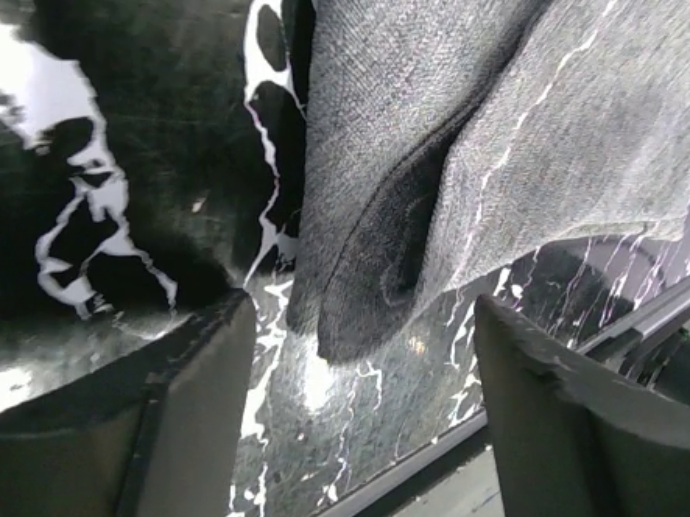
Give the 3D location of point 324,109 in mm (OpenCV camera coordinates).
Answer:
(-4, -31, 127)

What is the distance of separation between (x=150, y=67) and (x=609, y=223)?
198 mm

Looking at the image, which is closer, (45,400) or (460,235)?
(45,400)

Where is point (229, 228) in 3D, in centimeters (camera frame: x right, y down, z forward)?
(-2.6, -0.7, 14.1)

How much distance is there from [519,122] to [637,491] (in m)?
0.124

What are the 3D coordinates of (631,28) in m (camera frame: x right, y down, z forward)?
(0.092, -0.074, 0.186)

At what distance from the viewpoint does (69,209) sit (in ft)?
0.370

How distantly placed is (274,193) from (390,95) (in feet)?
0.118

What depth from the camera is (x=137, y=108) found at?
111mm

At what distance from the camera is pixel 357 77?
124 millimetres

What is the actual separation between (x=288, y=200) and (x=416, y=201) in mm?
33

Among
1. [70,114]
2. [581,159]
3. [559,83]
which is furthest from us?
[581,159]

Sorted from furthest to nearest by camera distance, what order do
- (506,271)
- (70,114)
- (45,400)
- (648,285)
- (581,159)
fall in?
(648,285) > (506,271) > (581,159) > (70,114) > (45,400)

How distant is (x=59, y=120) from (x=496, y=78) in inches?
4.20

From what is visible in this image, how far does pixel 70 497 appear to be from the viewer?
0.190 feet

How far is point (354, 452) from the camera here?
24.2 centimetres

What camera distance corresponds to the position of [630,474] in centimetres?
6.2

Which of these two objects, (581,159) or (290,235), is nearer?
(290,235)

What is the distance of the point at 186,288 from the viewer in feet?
0.463

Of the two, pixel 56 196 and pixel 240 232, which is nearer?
pixel 56 196

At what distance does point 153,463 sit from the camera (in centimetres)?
7.8

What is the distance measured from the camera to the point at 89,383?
0.089 meters

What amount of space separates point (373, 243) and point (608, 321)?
0.310 meters
